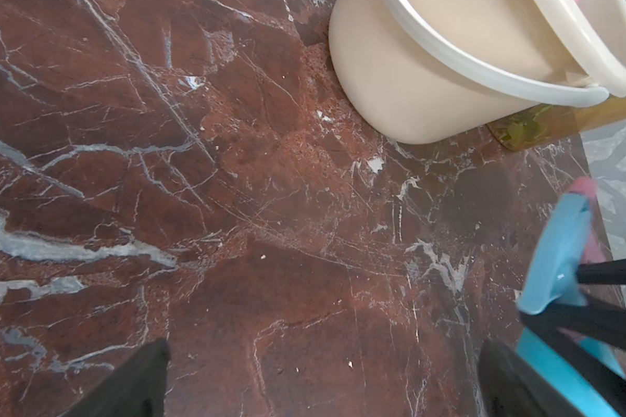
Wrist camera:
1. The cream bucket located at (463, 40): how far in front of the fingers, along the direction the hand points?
Approximately 171 millimetres.
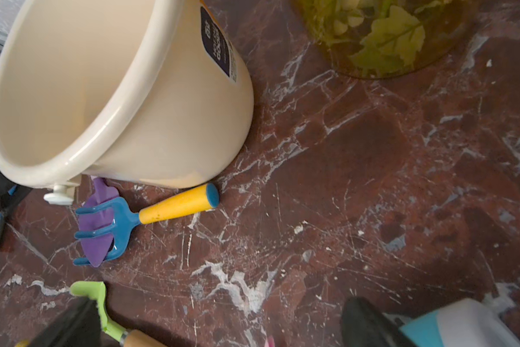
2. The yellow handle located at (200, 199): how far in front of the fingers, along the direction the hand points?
Approximately 191 millimetres.
